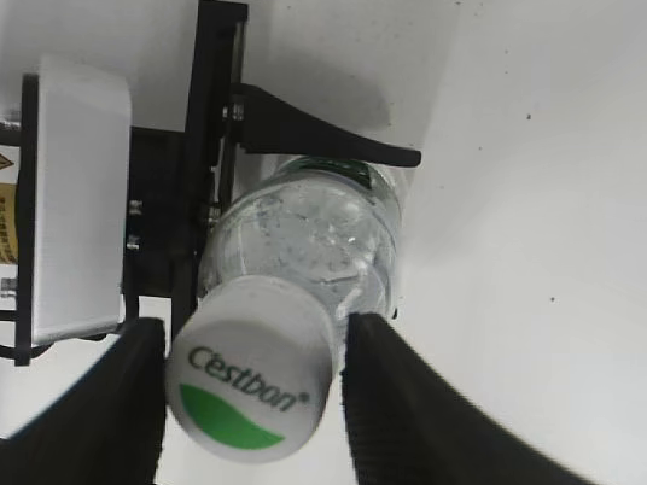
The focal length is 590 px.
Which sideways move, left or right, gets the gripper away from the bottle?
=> left
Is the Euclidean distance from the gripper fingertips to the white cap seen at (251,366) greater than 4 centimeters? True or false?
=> false
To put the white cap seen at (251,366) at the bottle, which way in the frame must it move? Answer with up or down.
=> up
